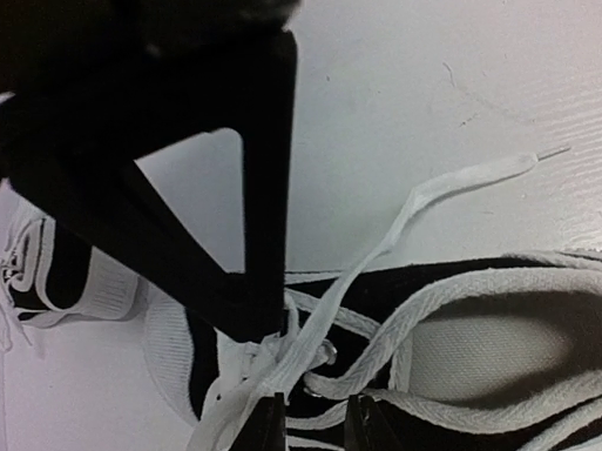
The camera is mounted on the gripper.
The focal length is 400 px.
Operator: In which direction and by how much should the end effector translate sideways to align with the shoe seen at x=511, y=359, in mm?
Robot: 67 mm right.
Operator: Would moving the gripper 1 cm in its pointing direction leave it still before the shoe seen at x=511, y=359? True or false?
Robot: true
